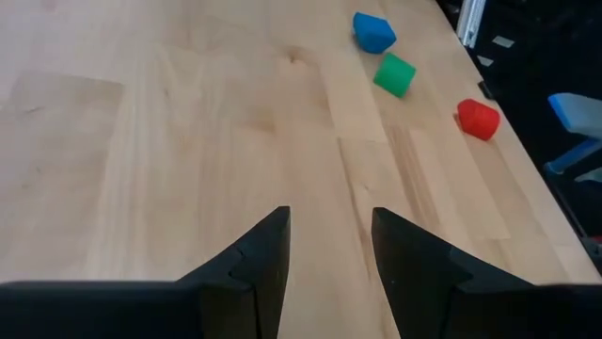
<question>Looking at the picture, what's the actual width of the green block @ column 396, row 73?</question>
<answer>3.1 cm</answer>
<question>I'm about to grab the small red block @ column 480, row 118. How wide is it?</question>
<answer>3.8 cm</answer>
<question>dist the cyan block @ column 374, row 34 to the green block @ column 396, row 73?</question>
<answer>4.7 cm</answer>
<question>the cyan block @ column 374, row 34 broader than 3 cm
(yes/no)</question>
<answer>yes</answer>
